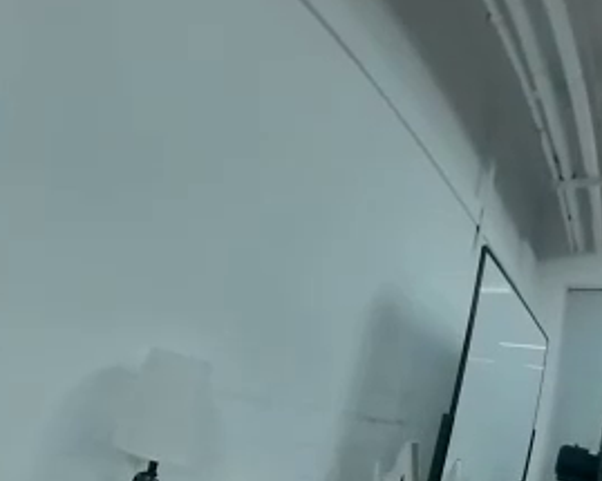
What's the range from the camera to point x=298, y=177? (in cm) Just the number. 98.6
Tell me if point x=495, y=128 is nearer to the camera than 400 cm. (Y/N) Y
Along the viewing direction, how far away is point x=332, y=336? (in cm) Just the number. 100.2
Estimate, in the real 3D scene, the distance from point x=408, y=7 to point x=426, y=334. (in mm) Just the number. 1533
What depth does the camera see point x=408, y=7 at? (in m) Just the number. 1.454
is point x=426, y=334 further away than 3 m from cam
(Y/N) N
